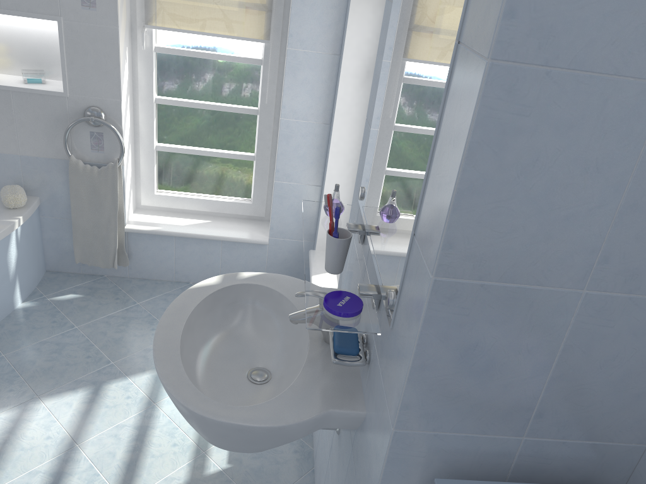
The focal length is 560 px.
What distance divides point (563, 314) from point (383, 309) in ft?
1.28

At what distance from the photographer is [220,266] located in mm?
3129

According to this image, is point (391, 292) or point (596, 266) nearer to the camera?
point (596, 266)

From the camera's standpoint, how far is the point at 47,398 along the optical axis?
229cm

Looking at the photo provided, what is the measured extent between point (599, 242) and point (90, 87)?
2.45m

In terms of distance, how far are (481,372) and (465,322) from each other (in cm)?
11

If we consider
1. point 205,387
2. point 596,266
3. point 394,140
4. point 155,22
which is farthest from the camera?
point 155,22

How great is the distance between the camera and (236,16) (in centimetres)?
268

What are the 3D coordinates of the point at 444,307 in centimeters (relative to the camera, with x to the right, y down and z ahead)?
(20, 11, 91)

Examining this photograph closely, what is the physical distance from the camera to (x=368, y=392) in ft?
4.21

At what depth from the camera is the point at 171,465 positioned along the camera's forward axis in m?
2.08

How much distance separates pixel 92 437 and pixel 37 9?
6.06ft

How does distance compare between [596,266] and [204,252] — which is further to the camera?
[204,252]

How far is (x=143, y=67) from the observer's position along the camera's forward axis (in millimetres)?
2787

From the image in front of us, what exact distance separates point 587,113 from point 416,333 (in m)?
0.43

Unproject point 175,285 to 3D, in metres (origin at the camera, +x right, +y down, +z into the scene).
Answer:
(-0.83, 0.24, 3.12)

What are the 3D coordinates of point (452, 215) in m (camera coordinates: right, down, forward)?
(0.19, -0.04, 0.83)

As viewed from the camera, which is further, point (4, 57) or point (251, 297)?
point (4, 57)

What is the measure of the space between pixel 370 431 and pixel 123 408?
1.44 meters

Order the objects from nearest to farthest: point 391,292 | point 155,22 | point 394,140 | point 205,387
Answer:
point 391,292 < point 394,140 < point 205,387 < point 155,22

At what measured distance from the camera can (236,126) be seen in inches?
117

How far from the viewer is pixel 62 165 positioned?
9.22ft

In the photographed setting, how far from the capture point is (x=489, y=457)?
42.5 inches
